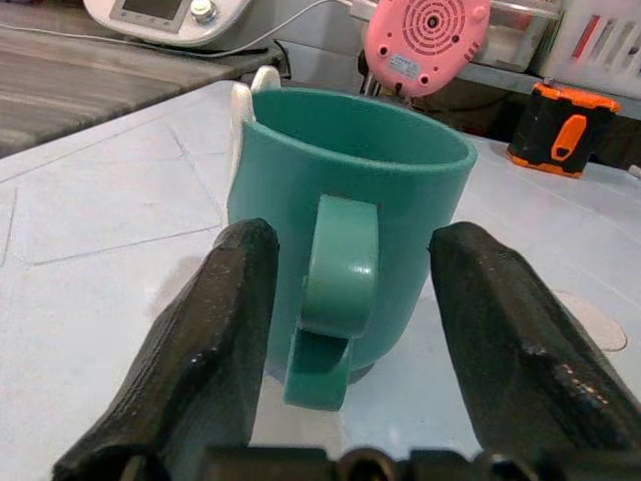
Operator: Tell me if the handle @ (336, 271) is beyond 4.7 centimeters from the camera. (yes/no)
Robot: yes
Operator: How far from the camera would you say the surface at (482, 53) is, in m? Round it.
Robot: roughly 0.54 meters
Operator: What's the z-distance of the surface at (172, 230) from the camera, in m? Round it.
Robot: roughly 0.23 meters
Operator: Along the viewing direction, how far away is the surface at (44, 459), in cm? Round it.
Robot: roughly 11 centimeters
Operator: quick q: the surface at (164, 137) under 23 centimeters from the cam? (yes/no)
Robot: no
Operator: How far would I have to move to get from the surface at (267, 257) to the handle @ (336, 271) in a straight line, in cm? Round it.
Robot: roughly 2 centimeters
